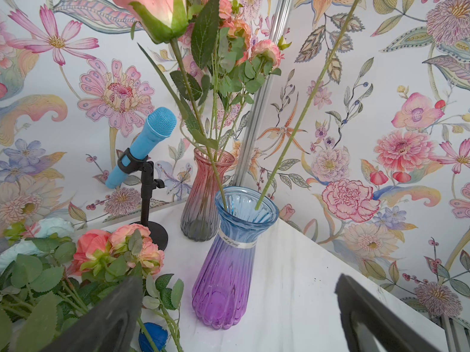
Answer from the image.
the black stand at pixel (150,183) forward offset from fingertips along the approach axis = 30.1 cm
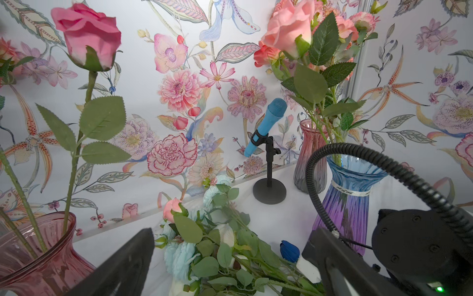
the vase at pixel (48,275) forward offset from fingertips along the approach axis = 5.7 cm
